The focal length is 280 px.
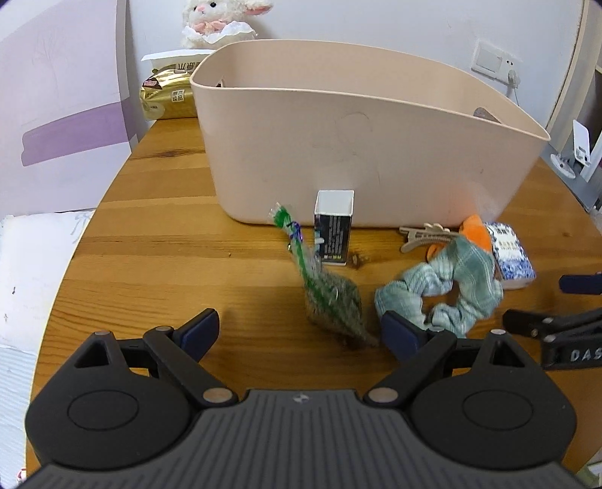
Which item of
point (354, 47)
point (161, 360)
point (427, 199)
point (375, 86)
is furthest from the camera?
point (375, 86)

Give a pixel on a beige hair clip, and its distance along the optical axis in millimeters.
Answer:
(425, 236), 204 millimeters

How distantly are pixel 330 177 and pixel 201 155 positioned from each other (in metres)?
0.186

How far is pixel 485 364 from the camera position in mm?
65

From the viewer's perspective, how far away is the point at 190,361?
7.5 centimetres

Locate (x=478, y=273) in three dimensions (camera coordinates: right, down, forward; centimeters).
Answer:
(11.1, 1.8, 15.0)

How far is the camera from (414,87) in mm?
294

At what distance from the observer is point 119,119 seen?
43.7cm

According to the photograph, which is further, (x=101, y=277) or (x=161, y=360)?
(x=101, y=277)

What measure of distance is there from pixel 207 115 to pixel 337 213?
0.097 metres

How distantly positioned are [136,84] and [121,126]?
0.390 feet

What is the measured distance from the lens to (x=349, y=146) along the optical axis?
154 millimetres

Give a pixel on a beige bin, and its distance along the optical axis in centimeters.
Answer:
(338, 150), 15.6 centimeters

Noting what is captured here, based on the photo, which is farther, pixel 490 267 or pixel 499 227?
pixel 499 227

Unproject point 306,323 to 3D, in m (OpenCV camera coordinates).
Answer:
(0.003, 0.050, 0.173)

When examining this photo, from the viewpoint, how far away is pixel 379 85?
0.968 ft

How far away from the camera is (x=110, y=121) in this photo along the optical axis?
43.5 centimetres

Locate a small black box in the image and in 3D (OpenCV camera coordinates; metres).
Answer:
(334, 233), at (0.021, -0.007, 0.180)

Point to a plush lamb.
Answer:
[217,18]

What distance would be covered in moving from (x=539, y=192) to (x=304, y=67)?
376 millimetres

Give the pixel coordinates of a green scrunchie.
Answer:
(451,290)

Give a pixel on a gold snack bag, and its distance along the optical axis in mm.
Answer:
[168,93], 328 mm

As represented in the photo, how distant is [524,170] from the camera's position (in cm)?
17.0
